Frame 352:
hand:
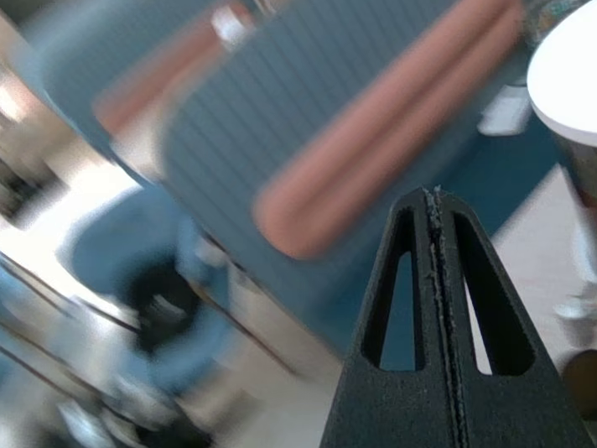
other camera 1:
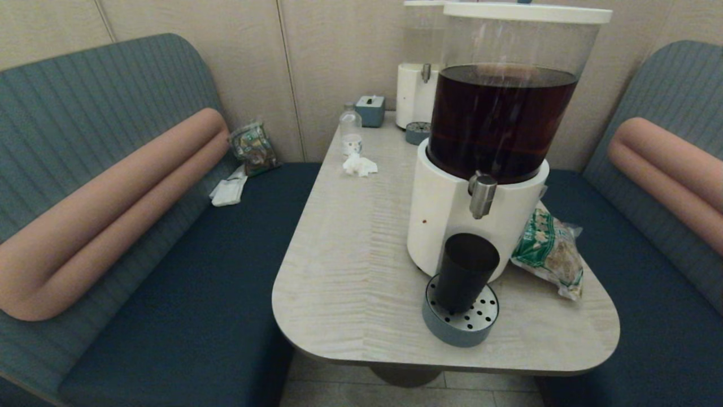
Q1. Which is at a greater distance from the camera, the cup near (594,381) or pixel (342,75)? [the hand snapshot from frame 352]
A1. pixel (342,75)

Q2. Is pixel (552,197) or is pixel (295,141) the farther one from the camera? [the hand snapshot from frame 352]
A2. pixel (295,141)

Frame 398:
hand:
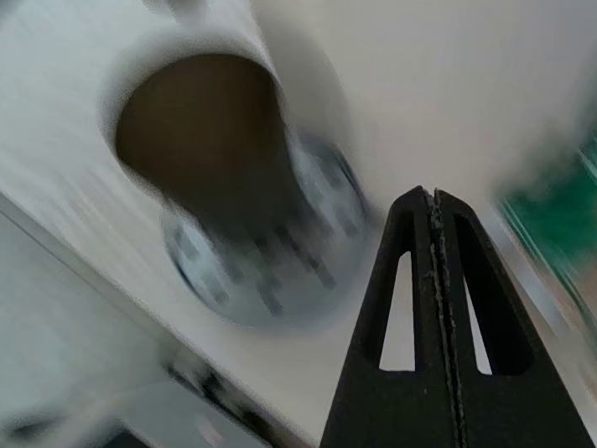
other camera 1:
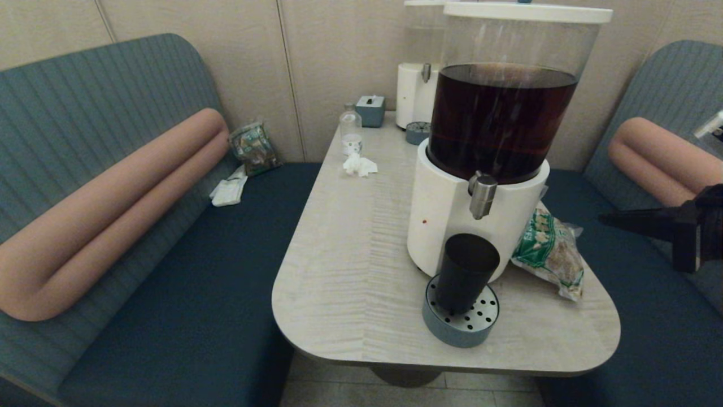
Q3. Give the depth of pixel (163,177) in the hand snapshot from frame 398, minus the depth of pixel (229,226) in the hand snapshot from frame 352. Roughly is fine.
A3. -1.1 m

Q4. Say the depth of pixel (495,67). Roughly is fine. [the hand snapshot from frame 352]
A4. about 1.5 m

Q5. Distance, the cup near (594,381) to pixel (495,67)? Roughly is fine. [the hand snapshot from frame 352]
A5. about 1.2 m

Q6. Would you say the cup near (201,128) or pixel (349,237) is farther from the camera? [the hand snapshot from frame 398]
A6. pixel (349,237)

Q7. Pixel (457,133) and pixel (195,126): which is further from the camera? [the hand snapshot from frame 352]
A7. pixel (457,133)

